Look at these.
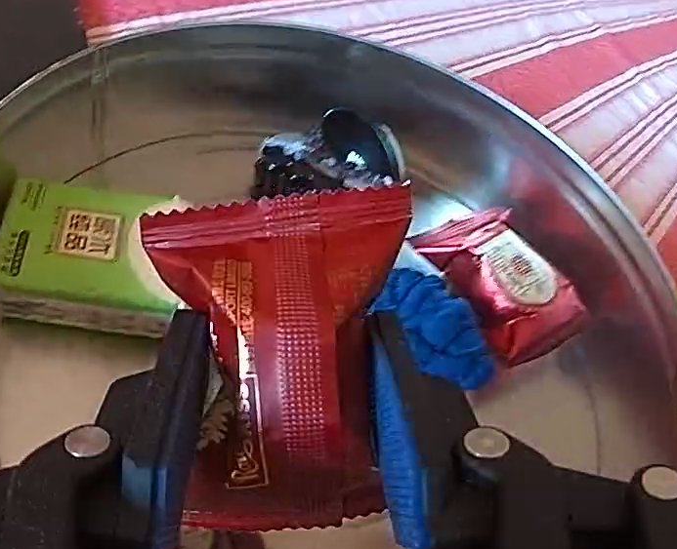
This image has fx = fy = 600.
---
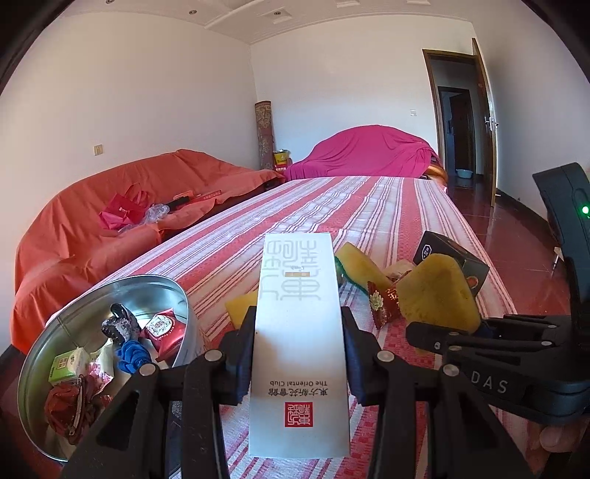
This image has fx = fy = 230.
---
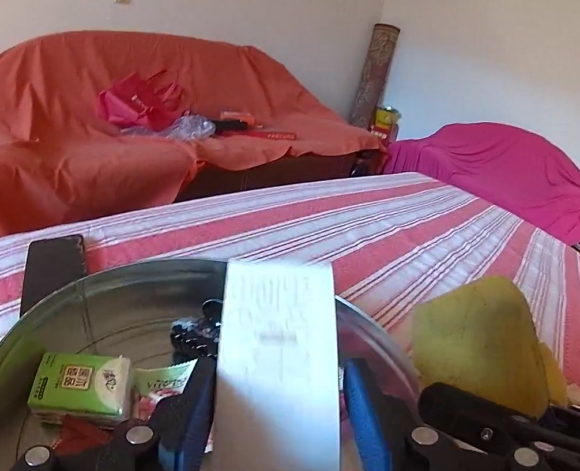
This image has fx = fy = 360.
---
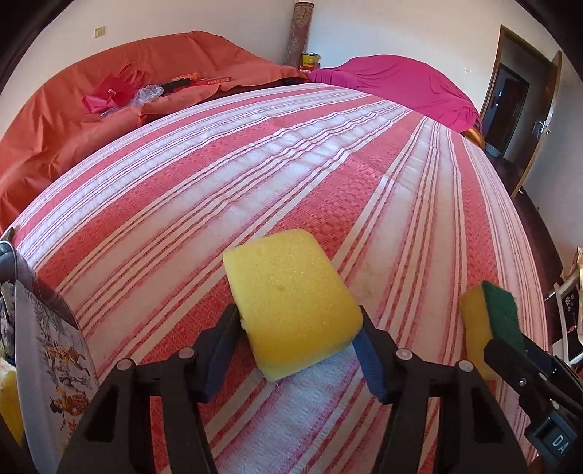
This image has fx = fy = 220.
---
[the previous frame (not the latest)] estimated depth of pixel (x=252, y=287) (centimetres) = 11.8
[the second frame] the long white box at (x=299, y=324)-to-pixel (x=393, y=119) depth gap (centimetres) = 234.3
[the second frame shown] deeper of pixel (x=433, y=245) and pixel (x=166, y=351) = pixel (x=433, y=245)
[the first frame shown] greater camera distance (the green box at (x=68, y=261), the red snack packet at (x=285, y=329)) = green box
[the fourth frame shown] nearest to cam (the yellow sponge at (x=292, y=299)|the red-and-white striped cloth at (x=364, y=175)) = yellow sponge
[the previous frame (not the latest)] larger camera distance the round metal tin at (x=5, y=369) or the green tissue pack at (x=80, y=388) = green tissue pack
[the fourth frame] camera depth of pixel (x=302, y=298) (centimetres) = 9.9
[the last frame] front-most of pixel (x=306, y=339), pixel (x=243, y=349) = pixel (x=306, y=339)
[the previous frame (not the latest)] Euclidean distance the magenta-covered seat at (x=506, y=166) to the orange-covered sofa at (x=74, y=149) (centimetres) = 238.3
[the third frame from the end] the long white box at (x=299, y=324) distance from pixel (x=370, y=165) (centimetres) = 210.0
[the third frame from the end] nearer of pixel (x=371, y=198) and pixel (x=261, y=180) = pixel (x=371, y=198)
